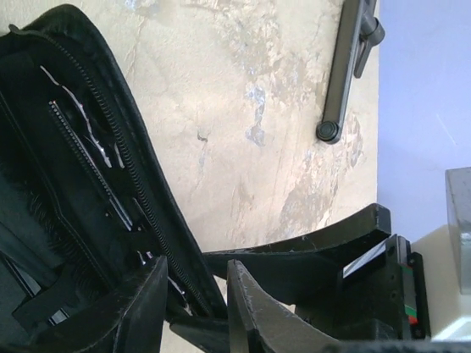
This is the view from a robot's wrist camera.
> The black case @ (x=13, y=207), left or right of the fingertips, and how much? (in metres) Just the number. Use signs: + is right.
-0.099
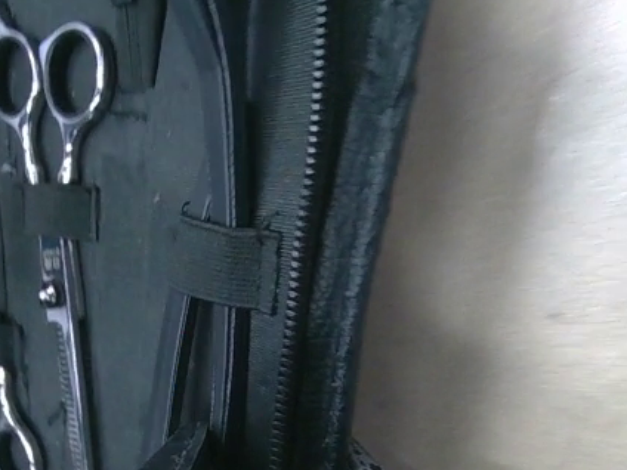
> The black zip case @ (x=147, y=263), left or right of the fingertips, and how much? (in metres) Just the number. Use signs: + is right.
-0.032
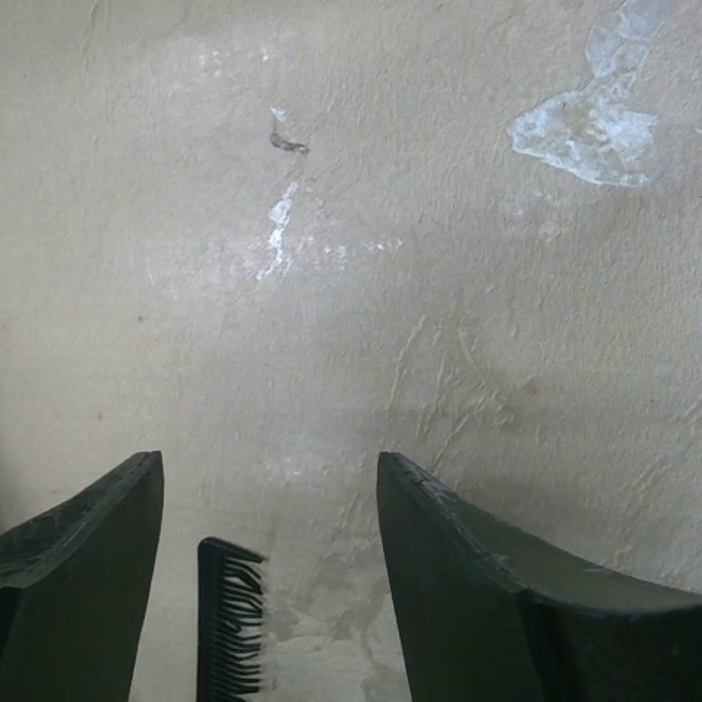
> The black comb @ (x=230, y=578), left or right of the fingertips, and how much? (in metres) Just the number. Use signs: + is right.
-0.013
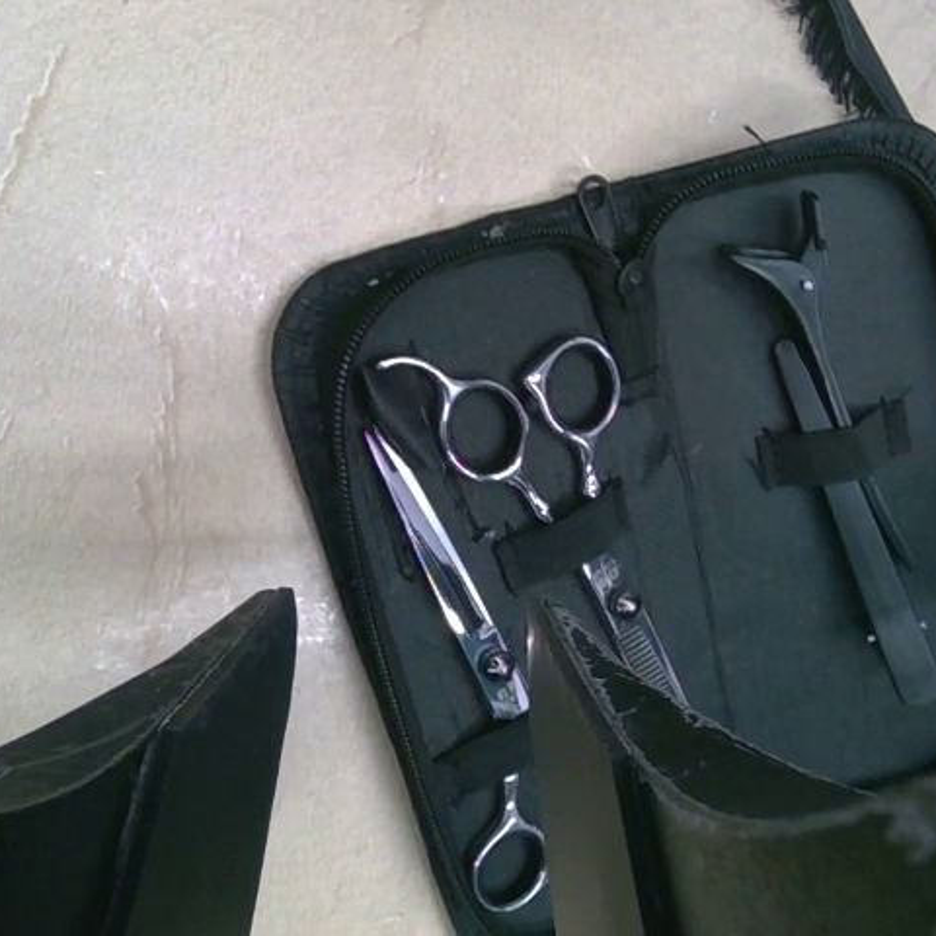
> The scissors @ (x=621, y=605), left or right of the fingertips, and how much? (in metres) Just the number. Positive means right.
0.055
